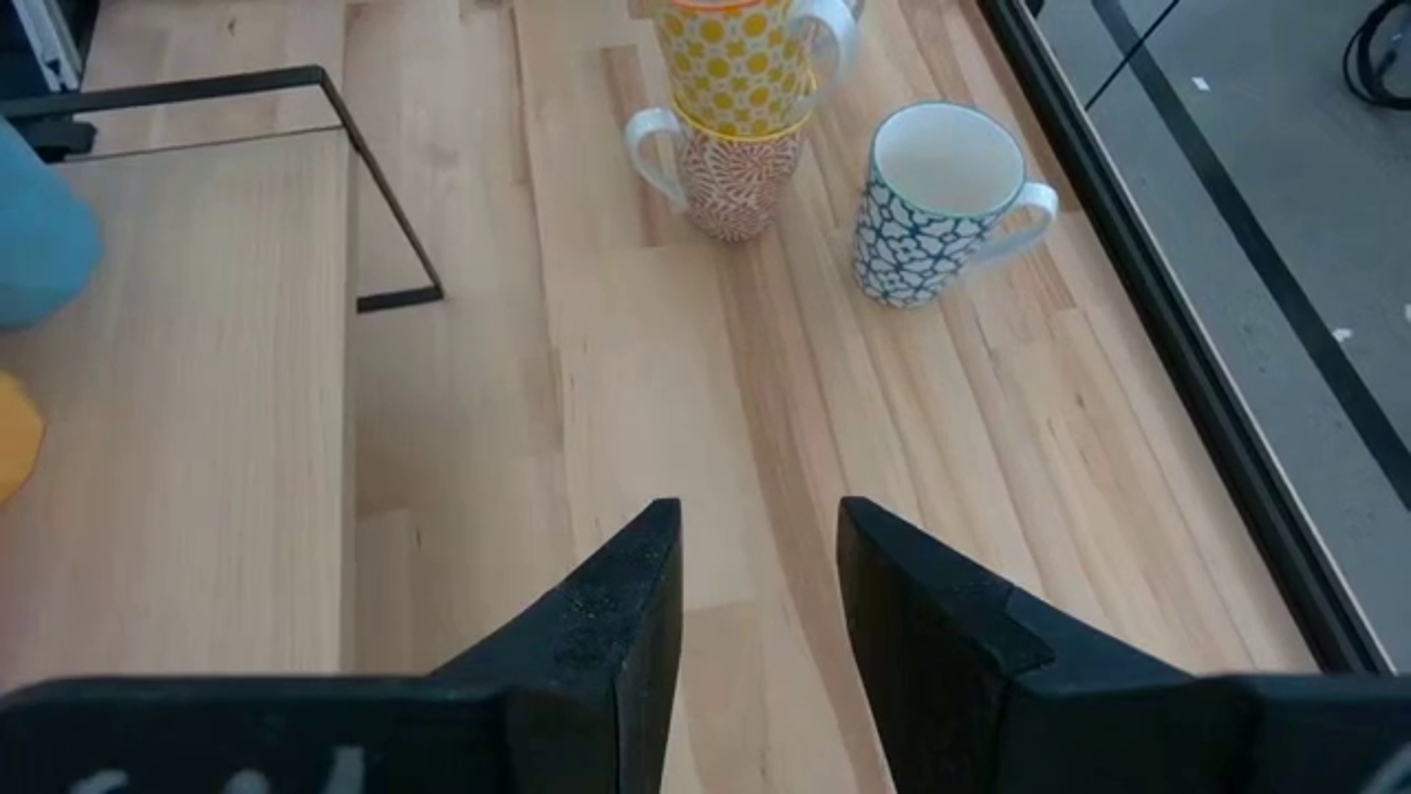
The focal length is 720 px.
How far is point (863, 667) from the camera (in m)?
0.10
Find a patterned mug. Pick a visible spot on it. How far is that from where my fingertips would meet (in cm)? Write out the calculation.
Where the fingertips would meet: pixel (771, 528), depth ≈ 10.9 cm
Patterned mug: pixel (949, 186), depth ≈ 41.4 cm
Ahead = object depth - fingertip depth = 41.4 - 10.9 = 30.5 cm
Right of the fingertips ≈ 13.2 cm
Down from the fingertips ≈ -14.5 cm
Total distance = sqrt(ahead^2 + right^2 + down^2) = sqrt(30.5^2 + 13.2^2 + (-14.5)^2) = 36.3 cm
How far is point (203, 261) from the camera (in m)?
0.31
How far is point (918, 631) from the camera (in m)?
0.08
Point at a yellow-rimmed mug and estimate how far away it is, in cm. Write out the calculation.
Position in the image: (733, 43)
Edge pixels: (669, 68), (849, 68)
Span in pixels = 849 - 669 = 180 px
Actual span ≈ 9.3 cm
Depth = focal length * actual span / span in pixels = 720 * 9.3 / 180 = 37.2 cm
